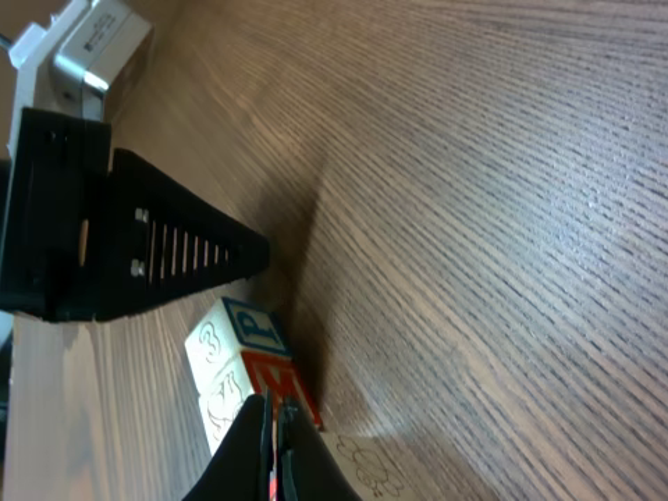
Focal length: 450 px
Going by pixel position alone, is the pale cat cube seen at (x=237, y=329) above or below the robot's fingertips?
The pale cat cube seen at (x=237, y=329) appears above the robot's fingertips in the picture.

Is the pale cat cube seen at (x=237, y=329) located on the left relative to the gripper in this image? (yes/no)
yes

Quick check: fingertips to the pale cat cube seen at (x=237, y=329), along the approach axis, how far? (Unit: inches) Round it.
The pale cat cube seen at (x=237, y=329) lies ahead of the gripper tips, along the gripper axis, by 3 inches.

